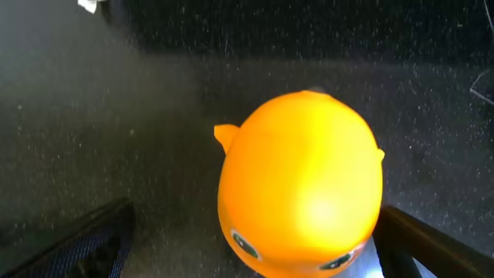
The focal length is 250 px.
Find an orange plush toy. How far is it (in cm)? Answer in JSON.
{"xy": [301, 190], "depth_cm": 7.2}
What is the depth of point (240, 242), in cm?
8.2
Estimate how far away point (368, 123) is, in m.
0.207
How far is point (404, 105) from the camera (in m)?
0.206
